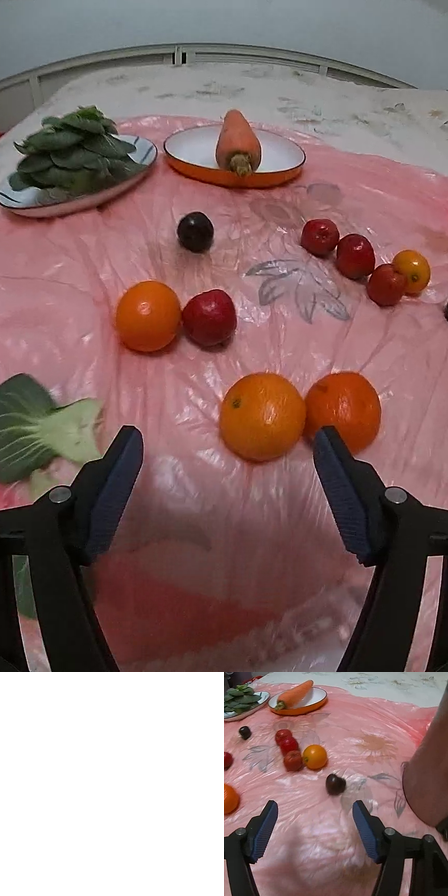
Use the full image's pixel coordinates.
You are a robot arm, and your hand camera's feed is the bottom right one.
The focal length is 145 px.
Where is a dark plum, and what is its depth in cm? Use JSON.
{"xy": [335, 784], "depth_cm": 18.4}
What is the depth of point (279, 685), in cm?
49.6
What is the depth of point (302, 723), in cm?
31.1
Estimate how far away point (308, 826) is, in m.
0.16
